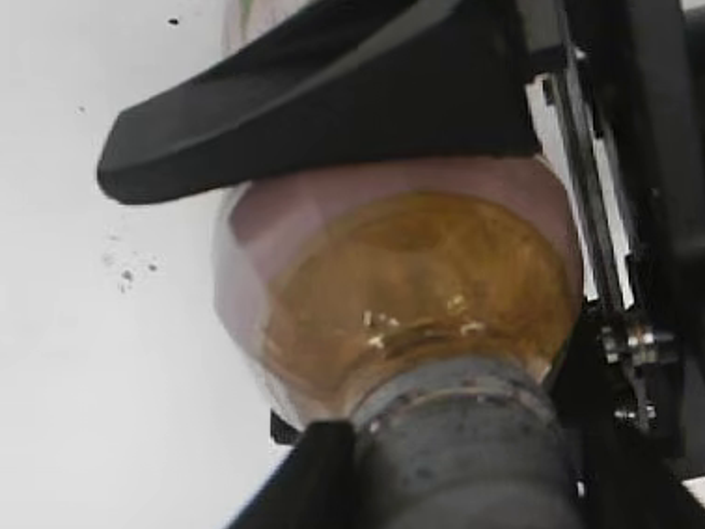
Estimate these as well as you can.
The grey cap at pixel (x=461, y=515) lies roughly 14 millimeters from the fingertips.
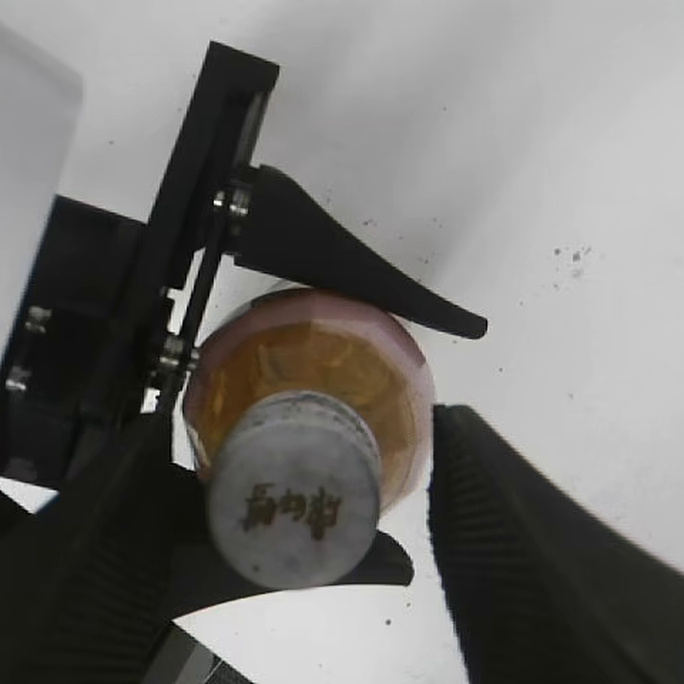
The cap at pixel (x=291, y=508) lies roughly 8 millimeters from the fingertips.
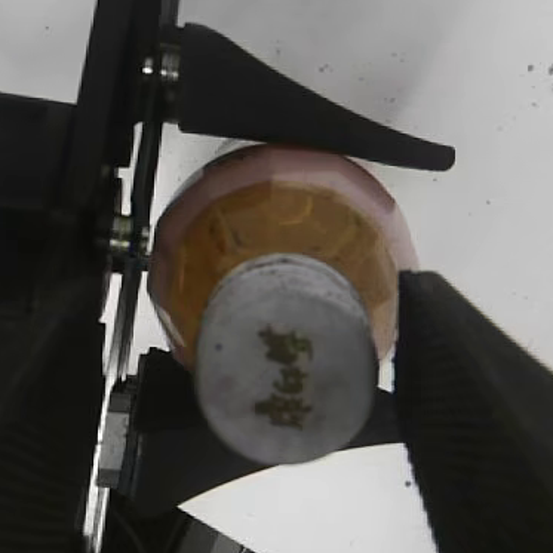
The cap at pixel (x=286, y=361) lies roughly 9 millimeters from the fingertips.
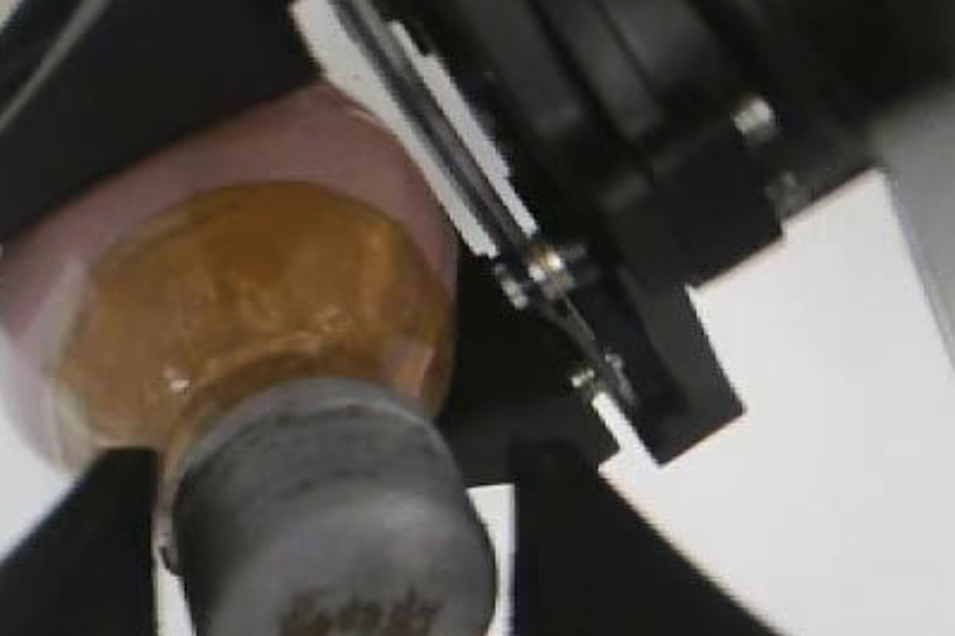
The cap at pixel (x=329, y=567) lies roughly 17 millimeters from the fingertips.
